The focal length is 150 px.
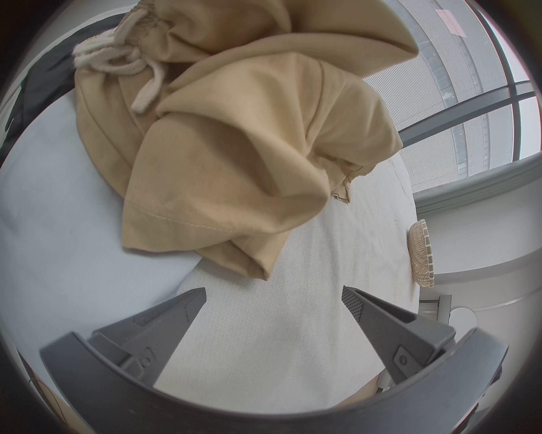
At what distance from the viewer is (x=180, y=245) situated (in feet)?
0.211

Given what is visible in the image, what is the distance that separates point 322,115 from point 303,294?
0.454ft

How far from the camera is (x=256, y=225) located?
0.069 m

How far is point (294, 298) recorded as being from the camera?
0.385ft

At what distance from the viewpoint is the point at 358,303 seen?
0.223 feet

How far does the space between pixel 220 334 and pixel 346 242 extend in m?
0.177

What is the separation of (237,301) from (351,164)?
174 mm

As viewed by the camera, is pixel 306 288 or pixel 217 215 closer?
pixel 217 215

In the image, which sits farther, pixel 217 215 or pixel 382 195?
pixel 382 195

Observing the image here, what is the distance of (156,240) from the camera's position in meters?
0.060

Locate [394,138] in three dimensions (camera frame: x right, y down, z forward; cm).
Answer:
(11.9, -7.5, 10.3)

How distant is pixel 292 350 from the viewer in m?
0.104

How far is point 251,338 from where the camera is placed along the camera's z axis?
0.292 ft

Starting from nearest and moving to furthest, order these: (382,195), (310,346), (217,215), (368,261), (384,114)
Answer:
(217,215)
(384,114)
(310,346)
(368,261)
(382,195)

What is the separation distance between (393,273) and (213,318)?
0.407 meters

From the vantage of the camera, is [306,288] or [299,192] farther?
[306,288]

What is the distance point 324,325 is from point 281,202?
0.147 m

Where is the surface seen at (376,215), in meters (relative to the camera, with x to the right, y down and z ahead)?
(0.221, -0.004, 0.265)

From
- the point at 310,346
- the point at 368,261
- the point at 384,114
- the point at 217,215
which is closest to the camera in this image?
the point at 217,215

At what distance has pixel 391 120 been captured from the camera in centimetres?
9.0

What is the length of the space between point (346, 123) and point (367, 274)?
0.752 feet

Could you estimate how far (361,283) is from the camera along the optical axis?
7.51 inches

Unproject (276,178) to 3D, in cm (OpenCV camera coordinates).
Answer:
(0.3, -1.6, 6.0)
